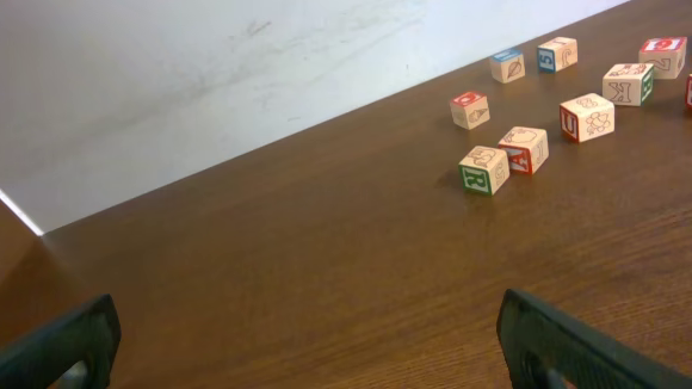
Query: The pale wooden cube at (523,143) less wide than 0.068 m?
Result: Yes
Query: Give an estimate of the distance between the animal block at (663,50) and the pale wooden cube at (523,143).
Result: Around 0.186 m
